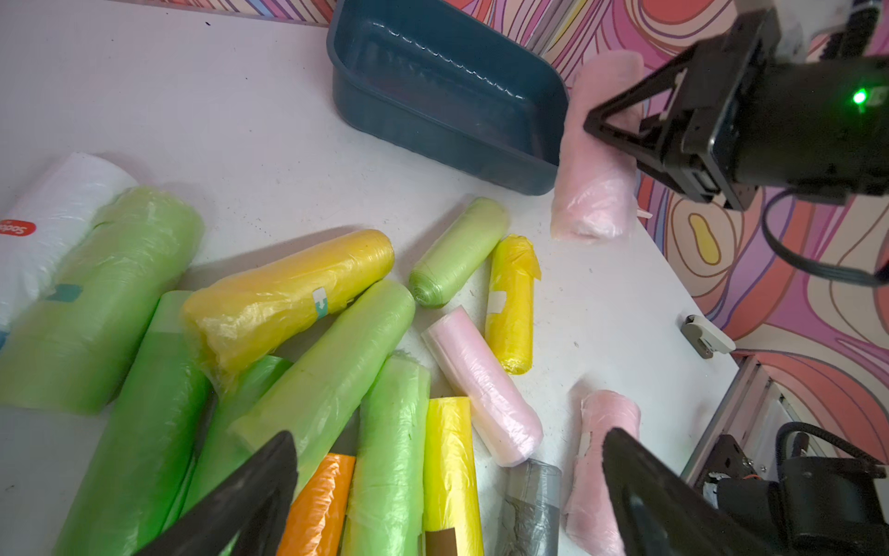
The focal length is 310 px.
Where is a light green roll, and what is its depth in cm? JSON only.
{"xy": [461, 249], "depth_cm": 31.8}
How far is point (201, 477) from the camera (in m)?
0.181
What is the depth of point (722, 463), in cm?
39.9
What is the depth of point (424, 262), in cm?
30.0
